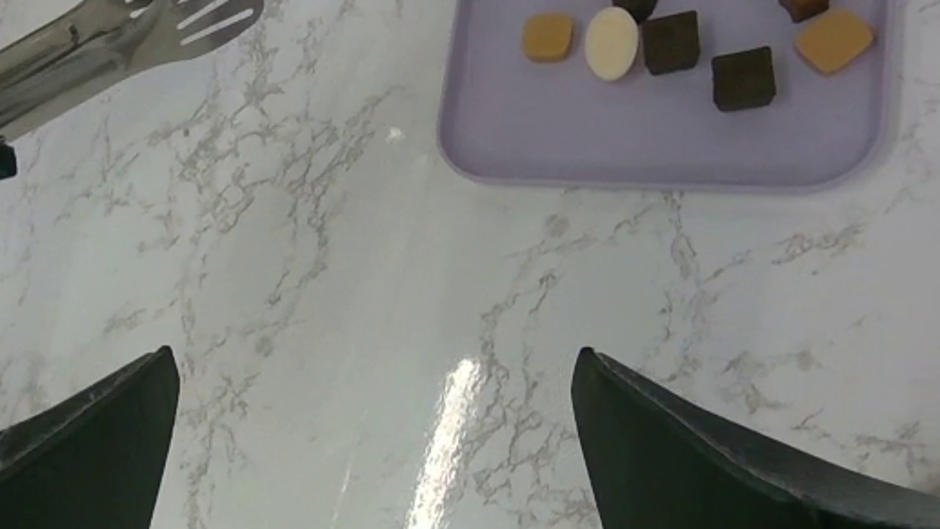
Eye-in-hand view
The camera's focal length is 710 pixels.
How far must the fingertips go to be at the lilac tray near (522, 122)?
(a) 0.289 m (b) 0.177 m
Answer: (a) 0.289 m
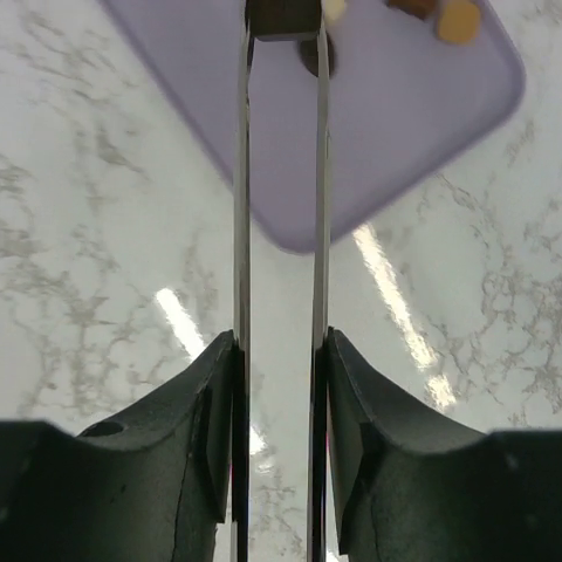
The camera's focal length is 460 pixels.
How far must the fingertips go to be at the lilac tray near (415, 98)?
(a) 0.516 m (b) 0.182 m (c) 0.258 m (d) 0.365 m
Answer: (c) 0.258 m
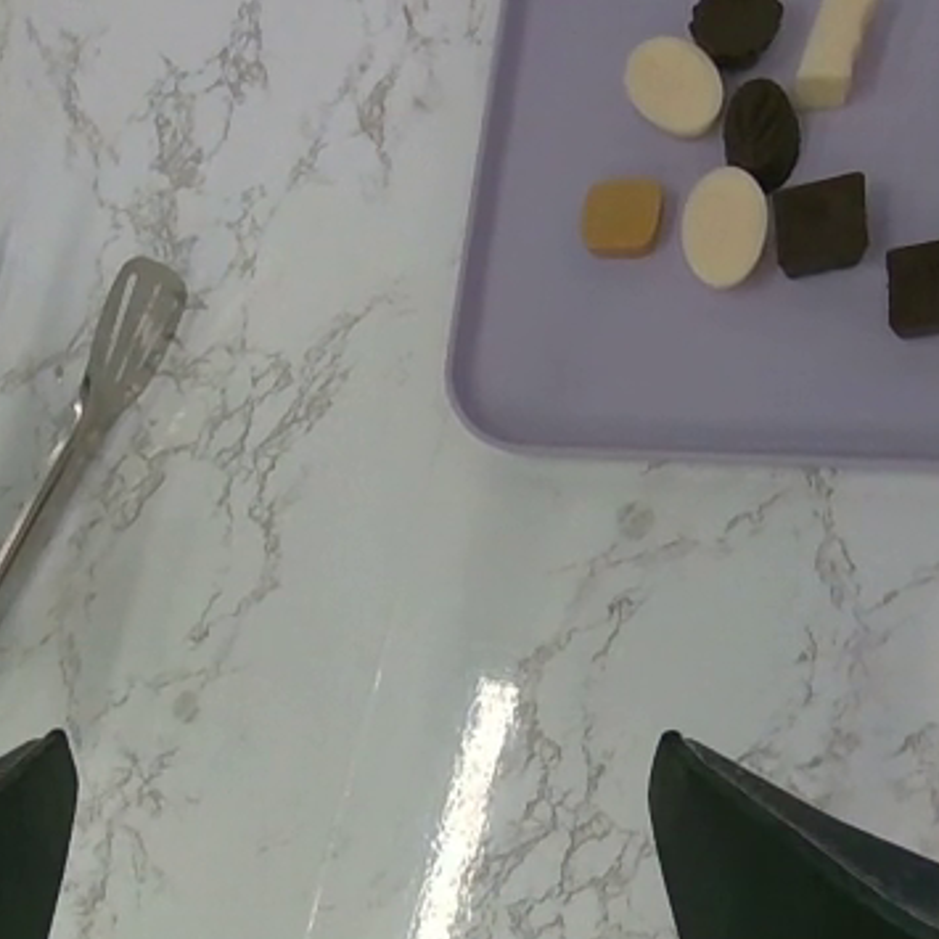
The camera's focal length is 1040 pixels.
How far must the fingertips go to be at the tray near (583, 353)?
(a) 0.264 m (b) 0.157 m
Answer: (a) 0.264 m
